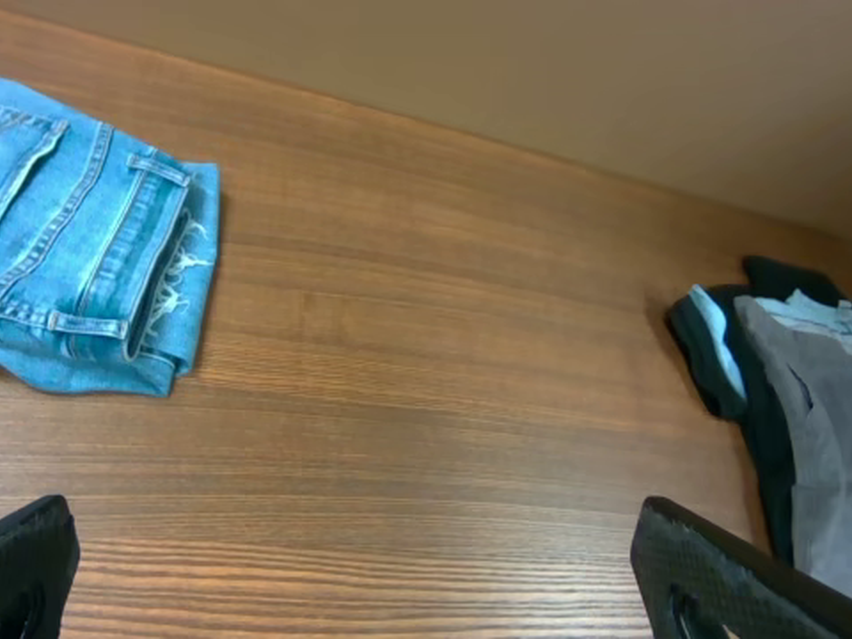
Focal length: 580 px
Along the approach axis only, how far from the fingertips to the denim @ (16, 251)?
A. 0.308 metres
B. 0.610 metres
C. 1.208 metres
A
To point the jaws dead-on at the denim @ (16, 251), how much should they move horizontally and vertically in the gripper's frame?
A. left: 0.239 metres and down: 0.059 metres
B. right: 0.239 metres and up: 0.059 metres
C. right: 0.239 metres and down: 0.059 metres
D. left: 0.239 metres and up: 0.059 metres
A
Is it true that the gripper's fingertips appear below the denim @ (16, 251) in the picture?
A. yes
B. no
A
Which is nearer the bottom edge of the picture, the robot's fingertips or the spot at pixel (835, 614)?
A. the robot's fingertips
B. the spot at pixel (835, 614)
B
